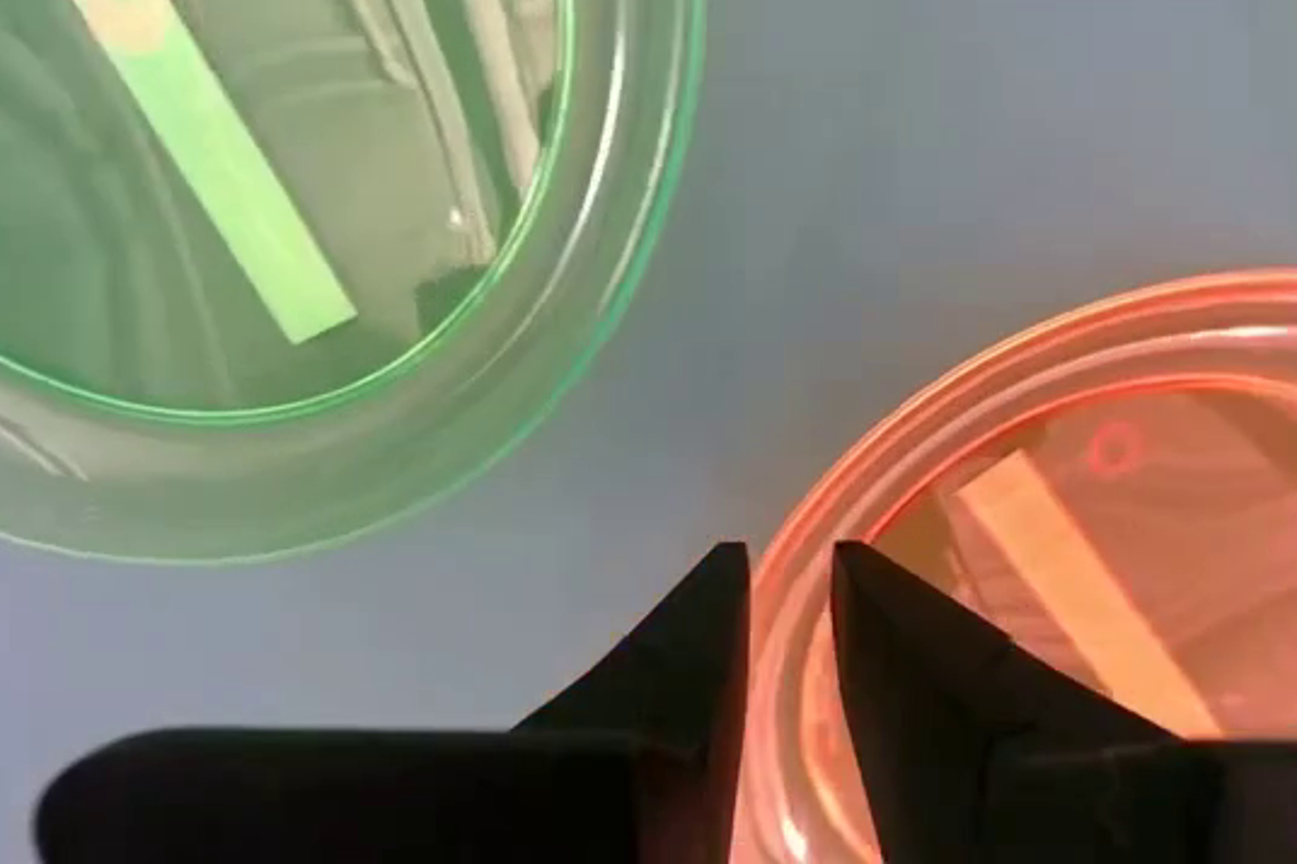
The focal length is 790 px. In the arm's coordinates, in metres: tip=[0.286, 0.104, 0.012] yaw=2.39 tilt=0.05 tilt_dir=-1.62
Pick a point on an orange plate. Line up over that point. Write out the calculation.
Orange plate: at (1191, 477)
Where the gripper would land: (778, 505)
Error right in the image: about 0.067 m
Error up in the image: about 0.006 m
Image right, in the arm's axes = (cos(yaw), sin(yaw)) = (cos(2.39), sin(2.39)) = (-0.731, 0.683)
Image up, in the arm's axes = (-sin(yaw), cos(yaw)) = (-0.683, -0.731)
Move = error right * image right + error up * image up = 0.067 * (-0.731, 0.683) + 0.006 * (-0.683, -0.731) = (-0.053, 0.041) m
Goal = tip + move = (0.286, 0.104) + (-0.053, 0.041) = (0.233, 0.145) m
Length of the move = sqrt((-0.053)^2 + 0.041^2) = 0.067 m
Already lined up (within 0.02 m)? 0.067 >= 0.02, so no
